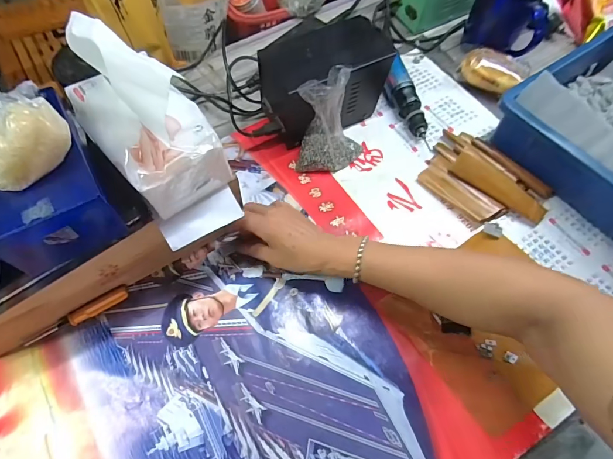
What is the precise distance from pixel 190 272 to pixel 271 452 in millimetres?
228

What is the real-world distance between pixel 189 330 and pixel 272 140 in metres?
0.30

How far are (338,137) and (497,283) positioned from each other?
0.28 metres

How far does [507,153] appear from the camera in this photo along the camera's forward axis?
547 mm

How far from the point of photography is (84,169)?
27.6 centimetres

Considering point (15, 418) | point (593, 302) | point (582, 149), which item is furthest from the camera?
point (582, 149)

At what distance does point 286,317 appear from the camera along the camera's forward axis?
1.345 feet

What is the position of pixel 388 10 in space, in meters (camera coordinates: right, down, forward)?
(0.142, -0.385, 0.679)

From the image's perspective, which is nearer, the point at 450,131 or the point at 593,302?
the point at 593,302

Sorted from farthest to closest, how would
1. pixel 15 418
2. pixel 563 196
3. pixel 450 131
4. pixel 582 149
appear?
pixel 450 131, pixel 563 196, pixel 582 149, pixel 15 418

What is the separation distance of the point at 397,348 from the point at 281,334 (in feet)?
0.43

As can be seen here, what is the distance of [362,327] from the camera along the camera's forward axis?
40.9 centimetres

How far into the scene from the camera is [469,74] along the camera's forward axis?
0.61 meters

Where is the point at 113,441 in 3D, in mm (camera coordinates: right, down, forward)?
(-201, 221, 335)

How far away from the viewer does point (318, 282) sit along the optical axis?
436 mm

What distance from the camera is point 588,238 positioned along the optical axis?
485mm

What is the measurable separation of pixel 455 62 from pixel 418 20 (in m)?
0.10

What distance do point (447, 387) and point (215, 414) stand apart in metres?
0.25

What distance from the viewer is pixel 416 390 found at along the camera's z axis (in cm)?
37.5

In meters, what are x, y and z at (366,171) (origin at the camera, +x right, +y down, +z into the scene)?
(0.085, -0.081, 0.529)

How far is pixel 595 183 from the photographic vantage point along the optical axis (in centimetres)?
45.6

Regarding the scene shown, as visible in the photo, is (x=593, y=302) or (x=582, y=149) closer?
(x=593, y=302)
